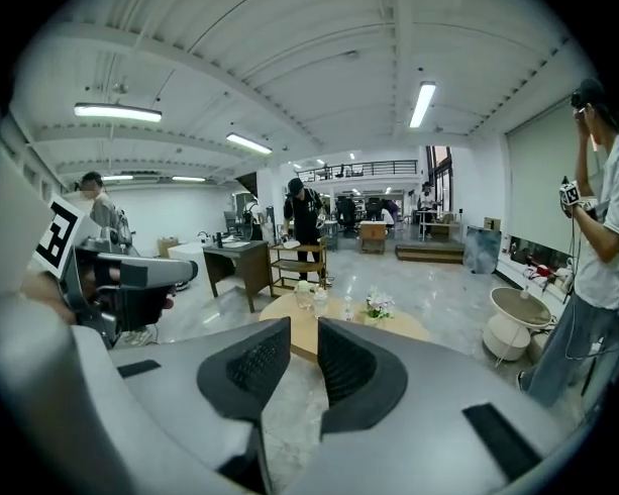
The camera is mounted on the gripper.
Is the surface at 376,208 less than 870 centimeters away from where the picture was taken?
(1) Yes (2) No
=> (1)
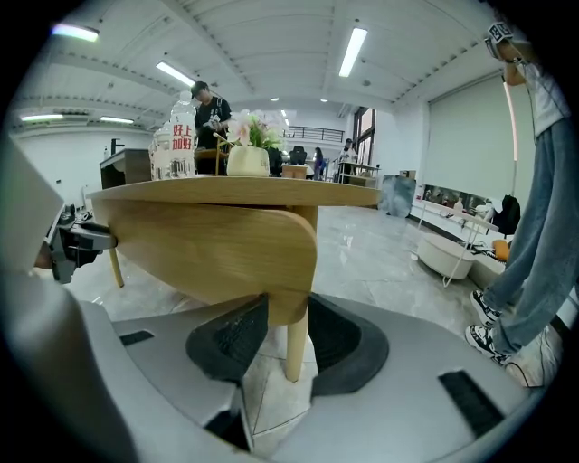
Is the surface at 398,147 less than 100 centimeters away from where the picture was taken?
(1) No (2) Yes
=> (1)
